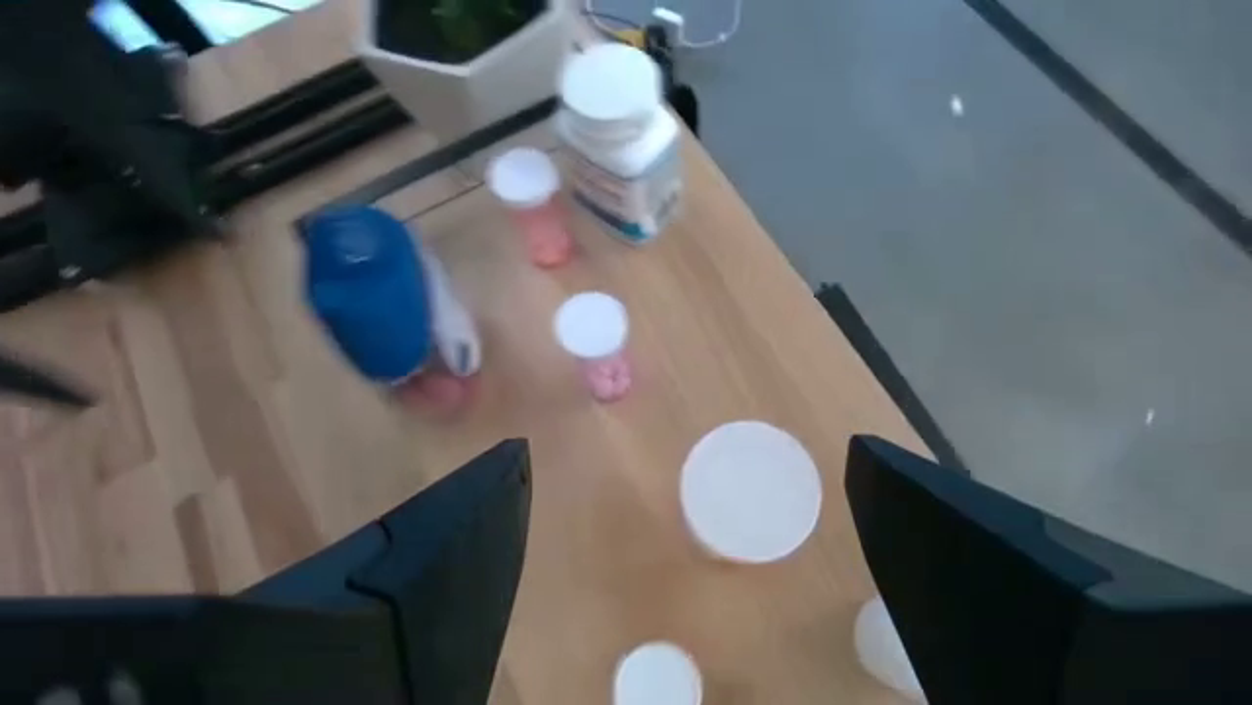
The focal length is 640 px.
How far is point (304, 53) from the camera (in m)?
0.573
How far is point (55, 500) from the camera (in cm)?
43.4
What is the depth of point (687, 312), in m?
0.298
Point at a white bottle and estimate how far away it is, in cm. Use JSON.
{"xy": [619, 134], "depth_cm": 25.2}
